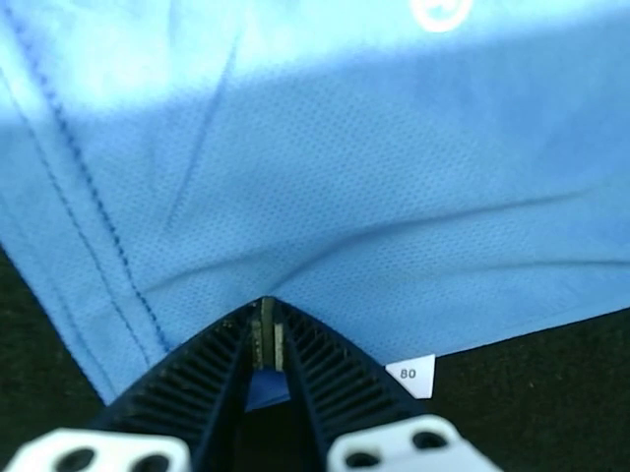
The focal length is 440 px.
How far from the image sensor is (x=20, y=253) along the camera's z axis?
116 millimetres

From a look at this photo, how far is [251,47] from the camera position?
10.3 cm

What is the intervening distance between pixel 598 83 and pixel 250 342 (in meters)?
0.110

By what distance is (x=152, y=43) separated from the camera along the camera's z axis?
102 millimetres

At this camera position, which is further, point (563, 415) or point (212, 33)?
point (563, 415)

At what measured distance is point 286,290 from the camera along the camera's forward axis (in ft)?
0.409

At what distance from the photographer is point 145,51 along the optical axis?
0.103 meters

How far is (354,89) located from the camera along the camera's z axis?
4.21 inches

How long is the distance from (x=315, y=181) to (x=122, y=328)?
6.7 cm

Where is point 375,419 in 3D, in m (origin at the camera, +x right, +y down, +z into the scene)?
(0.011, 0.034, 0.081)

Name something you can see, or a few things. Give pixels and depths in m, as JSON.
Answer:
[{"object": "small white tag", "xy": [409, 375], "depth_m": 0.136}]

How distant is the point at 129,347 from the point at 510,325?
0.364 ft

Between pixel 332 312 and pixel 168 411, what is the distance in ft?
0.179

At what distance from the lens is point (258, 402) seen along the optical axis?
131 mm

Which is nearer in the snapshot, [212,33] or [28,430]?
[212,33]

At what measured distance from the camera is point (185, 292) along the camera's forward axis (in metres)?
0.122

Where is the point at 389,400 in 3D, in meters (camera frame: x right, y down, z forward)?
(0.014, 0.033, 0.086)
